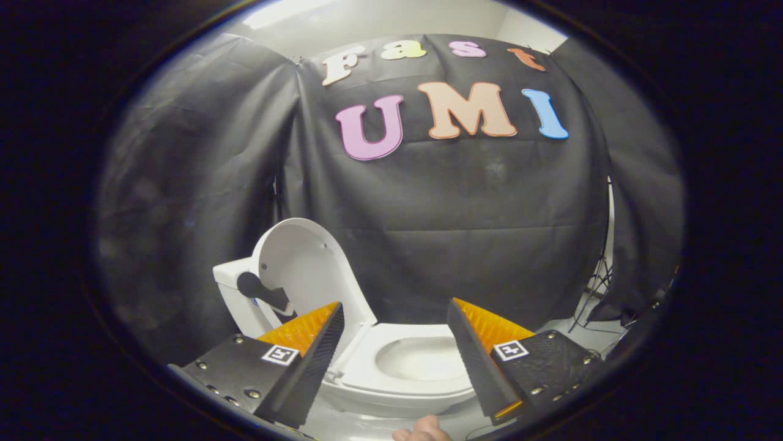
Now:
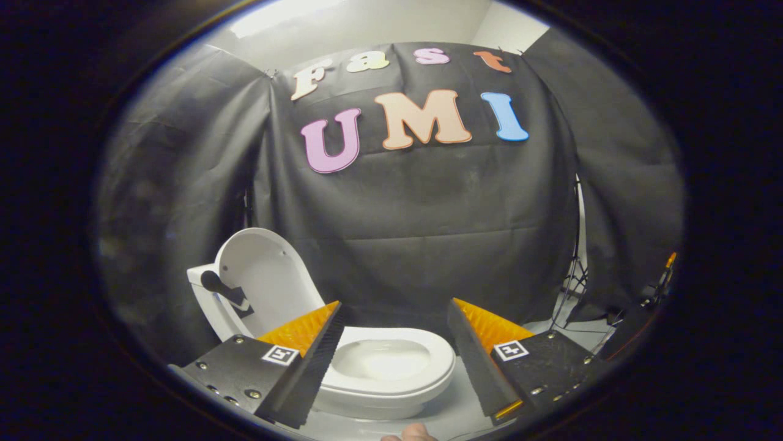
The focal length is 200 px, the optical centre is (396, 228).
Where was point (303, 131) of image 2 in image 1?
[339, 116]
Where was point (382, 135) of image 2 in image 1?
[427, 123]
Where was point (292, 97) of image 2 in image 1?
[324, 82]
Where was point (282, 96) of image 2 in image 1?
[312, 82]
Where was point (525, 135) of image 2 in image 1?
[565, 133]
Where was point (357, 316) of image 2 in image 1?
[392, 312]
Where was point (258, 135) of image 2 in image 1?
[288, 120]
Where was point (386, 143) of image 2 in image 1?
[433, 132]
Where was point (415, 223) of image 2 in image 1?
[461, 216]
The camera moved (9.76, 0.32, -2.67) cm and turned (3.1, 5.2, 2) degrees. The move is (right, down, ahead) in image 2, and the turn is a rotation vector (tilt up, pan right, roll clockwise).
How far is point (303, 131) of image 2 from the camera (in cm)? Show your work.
Same point in image 1: (339, 116)
Lens distortion: too large to triangulate
Estimated depth ≈ 82.6 cm
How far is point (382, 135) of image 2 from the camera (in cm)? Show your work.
Same point in image 1: (427, 123)
Lens distortion: too large to triangulate
Estimated depth ≈ 74.2 cm
